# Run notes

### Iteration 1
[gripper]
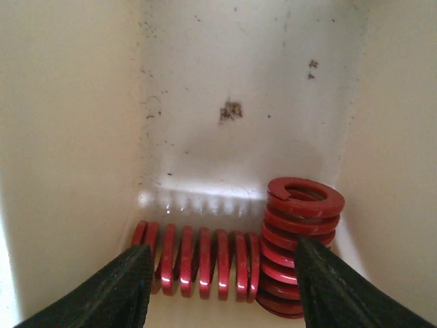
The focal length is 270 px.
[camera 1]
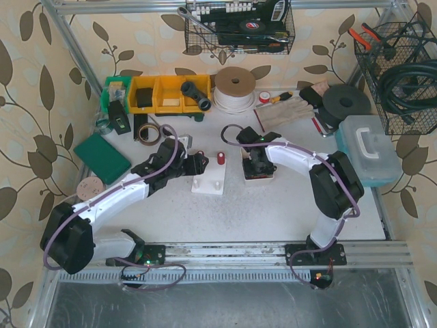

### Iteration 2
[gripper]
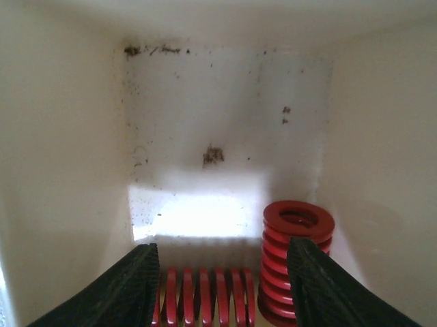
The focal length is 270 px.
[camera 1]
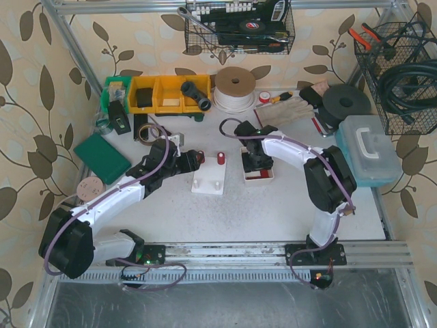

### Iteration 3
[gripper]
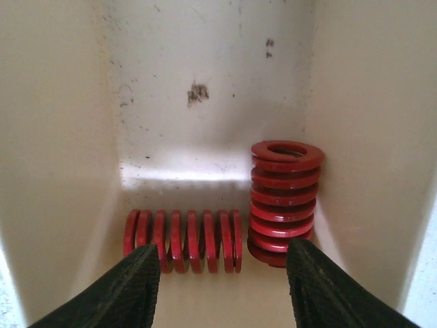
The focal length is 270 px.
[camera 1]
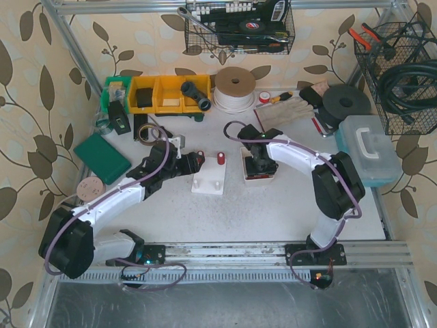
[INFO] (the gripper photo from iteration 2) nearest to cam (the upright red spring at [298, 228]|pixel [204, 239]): the upright red spring at [298, 228]
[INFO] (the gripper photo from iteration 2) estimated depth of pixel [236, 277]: 128 millimetres
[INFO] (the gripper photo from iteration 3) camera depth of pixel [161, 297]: 127 millimetres
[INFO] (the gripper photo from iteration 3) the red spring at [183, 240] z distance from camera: 127 millimetres
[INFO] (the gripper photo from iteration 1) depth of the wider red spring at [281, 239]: 105 millimetres
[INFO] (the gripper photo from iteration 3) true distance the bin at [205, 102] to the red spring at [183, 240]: 66 millimetres
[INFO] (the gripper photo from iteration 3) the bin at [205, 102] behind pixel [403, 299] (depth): 38 millimetres
